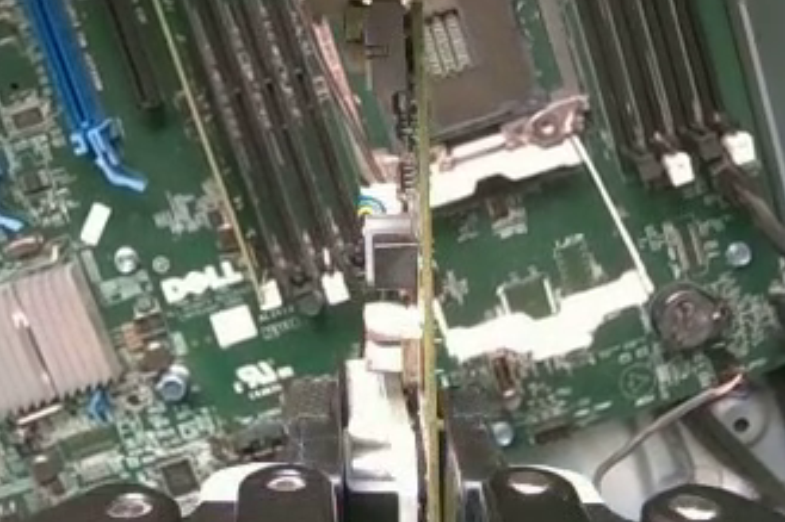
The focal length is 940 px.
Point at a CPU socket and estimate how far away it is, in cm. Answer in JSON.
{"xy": [490, 60], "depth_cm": 30.2}
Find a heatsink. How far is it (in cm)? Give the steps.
Position in the image: (32, 337)
Edge pixels: (11, 278), (54, 399)
Size in pixels = sqrt((54 - 11)^2 + (399 - 278)^2) = 128 px
True size ≈ 4.3 cm
Depth = focal length * true size / size in pixels = 940 * 4.3 / 128 = 31.6 cm
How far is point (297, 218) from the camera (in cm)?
30.5
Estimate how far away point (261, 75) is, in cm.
29.9
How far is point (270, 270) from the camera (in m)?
0.30
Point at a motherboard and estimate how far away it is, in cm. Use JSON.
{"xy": [526, 287], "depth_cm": 31.6}
